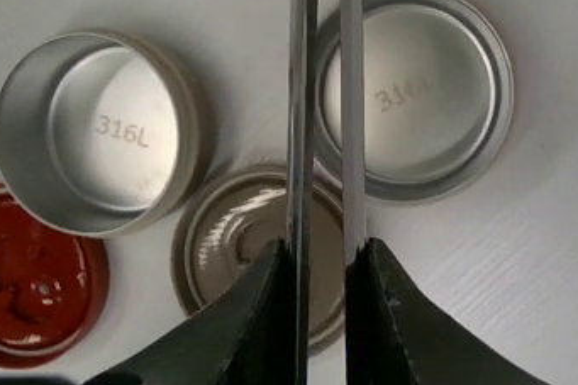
If a cursor that belongs on the brown lid at (236, 214) sat on the red lid at (14, 285) instead, which way would it be off, right or left?
(1) right
(2) left
2
If the picture were rotated 90 degrees to the right, would the brown lid at (236, 214) sit above or below the red lid at (14, 285)?
(1) below
(2) above
1
If a waterline drawn on the image rose steadily from its bottom edge, which of the brown lid at (236, 214) or the red lid at (14, 285) would it reach last?
(1) the red lid
(2) the brown lid
2
Turning the photo upside down by flipping it top to bottom, on which side would the metal bowl at (100, 116) appear, right or left?
(1) left
(2) right
1
Is the metal bowl at (100, 116) farther from the left or right edge of the photo?
(1) left
(2) right
2
